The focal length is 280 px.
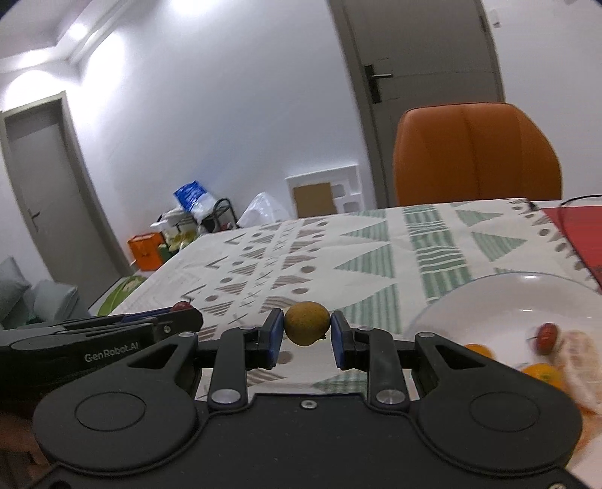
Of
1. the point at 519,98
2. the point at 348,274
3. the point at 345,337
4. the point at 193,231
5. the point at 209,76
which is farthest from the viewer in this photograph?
the point at 193,231

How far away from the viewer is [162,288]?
1.403 ft

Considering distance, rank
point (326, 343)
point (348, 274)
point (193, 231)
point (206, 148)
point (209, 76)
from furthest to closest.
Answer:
point (193, 231) > point (206, 148) > point (209, 76) > point (348, 274) > point (326, 343)

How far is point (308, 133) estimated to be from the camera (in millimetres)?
1588

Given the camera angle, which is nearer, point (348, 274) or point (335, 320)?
point (335, 320)

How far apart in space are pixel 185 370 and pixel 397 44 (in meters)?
1.69

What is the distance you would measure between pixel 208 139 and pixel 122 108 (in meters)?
0.95

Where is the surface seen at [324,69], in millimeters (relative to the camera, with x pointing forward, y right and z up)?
(1364, 84, 1016)

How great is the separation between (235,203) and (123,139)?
1.21 metres

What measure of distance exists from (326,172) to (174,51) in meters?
1.42

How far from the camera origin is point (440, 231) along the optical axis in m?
0.36

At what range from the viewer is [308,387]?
20.9 cm

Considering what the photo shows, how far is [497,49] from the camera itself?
984 millimetres

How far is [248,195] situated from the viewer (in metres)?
1.89

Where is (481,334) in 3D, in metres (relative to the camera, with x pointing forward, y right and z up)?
(0.190, 0.140, -0.070)

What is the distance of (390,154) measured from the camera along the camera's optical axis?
1.53m

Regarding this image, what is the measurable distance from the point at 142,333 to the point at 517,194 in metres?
0.80

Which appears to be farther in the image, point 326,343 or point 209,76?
point 209,76

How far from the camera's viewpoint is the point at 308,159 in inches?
65.76

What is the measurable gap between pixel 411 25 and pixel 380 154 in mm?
823

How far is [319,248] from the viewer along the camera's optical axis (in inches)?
16.04

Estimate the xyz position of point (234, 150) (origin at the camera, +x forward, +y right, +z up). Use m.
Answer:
(1.747, -0.497, 0.652)

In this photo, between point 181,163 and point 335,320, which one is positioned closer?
point 335,320
